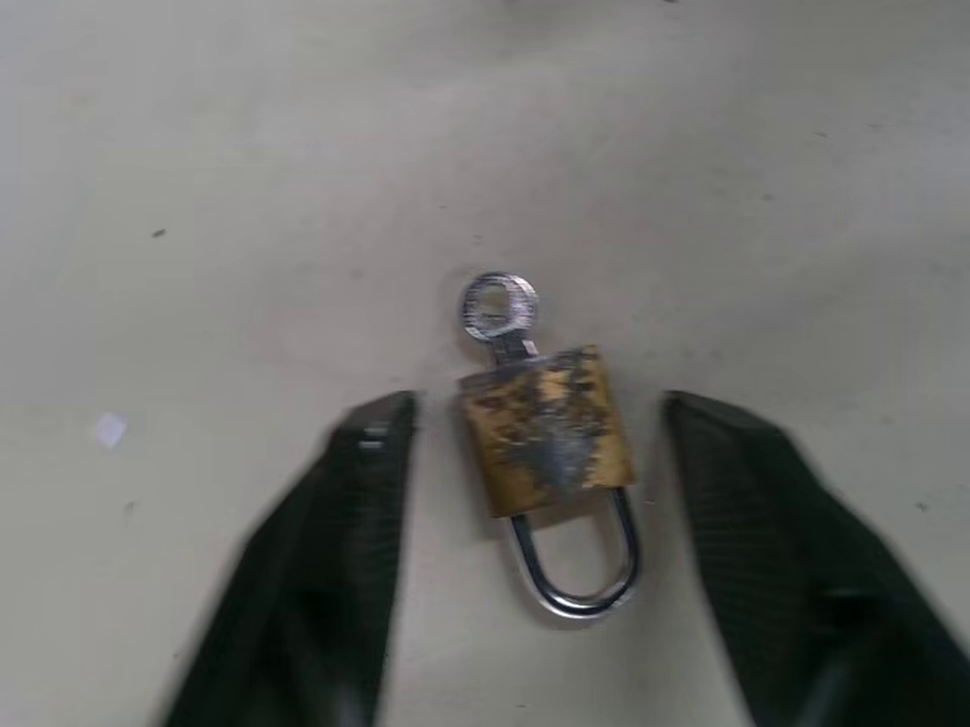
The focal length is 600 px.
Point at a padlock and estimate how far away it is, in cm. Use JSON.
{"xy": [540, 415], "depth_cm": 9.5}
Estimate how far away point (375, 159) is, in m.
0.112
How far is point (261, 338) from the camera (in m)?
0.108
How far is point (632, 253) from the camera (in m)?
0.106
